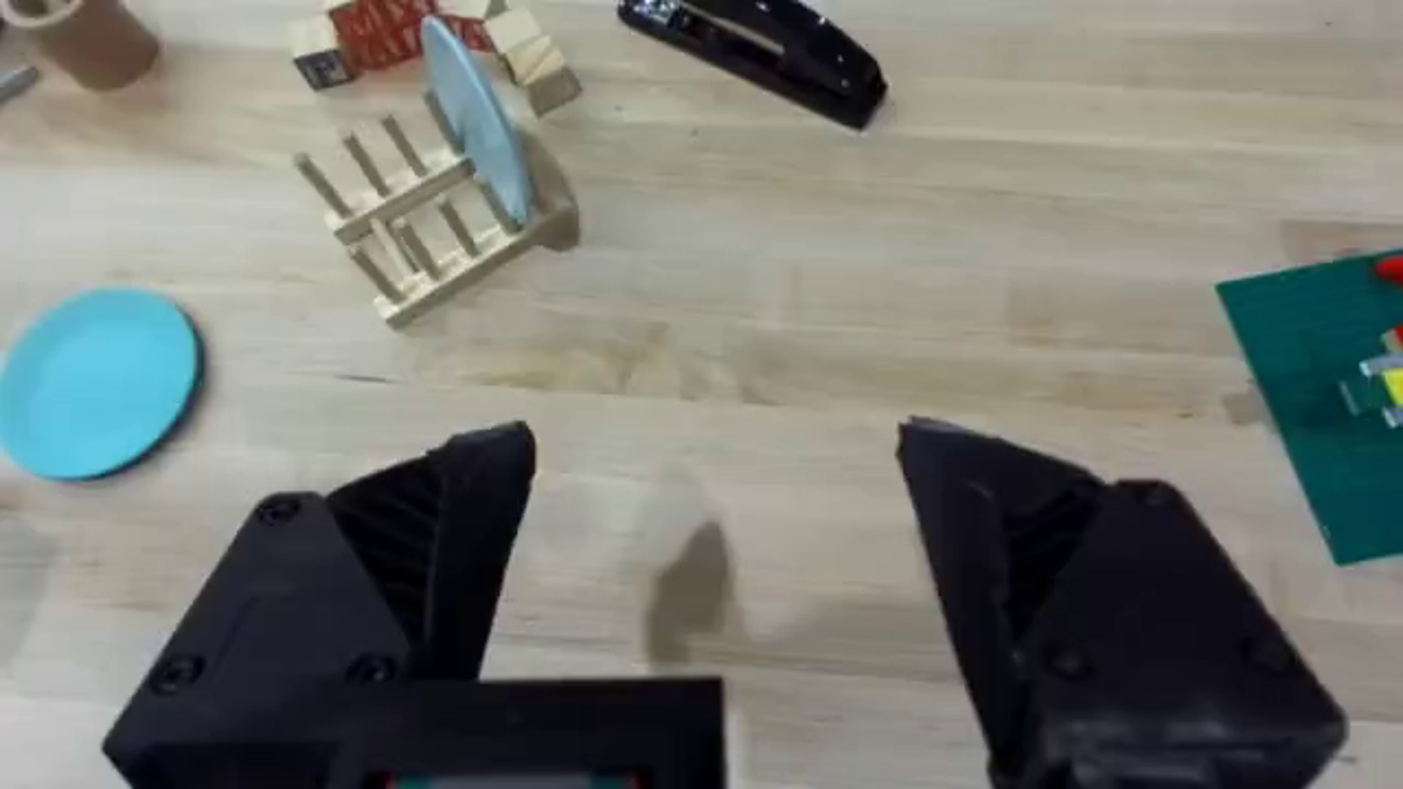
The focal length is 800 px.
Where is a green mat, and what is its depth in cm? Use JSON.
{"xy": [1316, 395], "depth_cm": 43.4}
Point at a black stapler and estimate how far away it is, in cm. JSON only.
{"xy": [755, 51], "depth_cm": 50.5}
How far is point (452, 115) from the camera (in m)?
0.452
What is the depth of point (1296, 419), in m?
0.431
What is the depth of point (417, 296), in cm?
45.9
